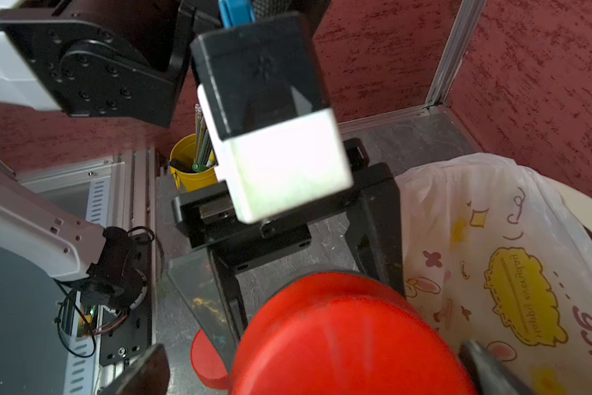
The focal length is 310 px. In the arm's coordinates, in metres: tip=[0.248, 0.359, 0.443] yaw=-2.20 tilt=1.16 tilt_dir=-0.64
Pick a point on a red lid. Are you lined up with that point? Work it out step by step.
Red lid: pixel (353, 392)
Spot straight below the gripper: (311, 365)
Gap right in the picture ~ 0.009 m
Gap up in the picture ~ -0.009 m
Picture right, in the arm's axes = (cos(yaw), sin(yaw)) = (cos(-2.20), sin(-2.20)) = (-0.589, -0.808)
Picture up, in the arm's axes = (-sin(yaw), cos(yaw)) = (0.808, -0.589)
Move = gap right * picture right + gap up * picture up = 0.009 * (-0.589, -0.808) + (-0.009) * (0.808, -0.589) = (-0.013, -0.002) m
Target = tip + move = (0.248, 0.359) + (-0.013, -0.002) = (0.235, 0.357) m
Length of the move = sqrt((-0.013)**2 + (-0.002)**2) = 0.013 m
Lined up (within 0.02 m)? 0.013 < 0.02, so yes
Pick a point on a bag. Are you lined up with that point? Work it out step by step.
Bag: pixel (507, 276)
Spot straight below the gripper: (311, 365)
Gap right in the picture ~ 0.214 m
Gap up in the picture ~ 0.125 m
Picture right, in the arm's axes = (cos(yaw), sin(yaw)) = (cos(-2.20), sin(-2.20)) = (-0.589, -0.808)
Picture up, in the arm's axes = (-sin(yaw), cos(yaw)) = (0.808, -0.589)
Move = gap right * picture right + gap up * picture up = 0.214 * (-0.589, -0.808) + 0.125 * (0.808, -0.589) = (-0.025, -0.247) m
Target = tip + move = (0.248, 0.359) + (-0.025, -0.247) = (0.223, 0.112) m
Length of the move = sqrt((-0.025)**2 + (-0.247)**2) = 0.248 m
Lined up (within 0.02 m)? 0.248 >= 0.02, so no
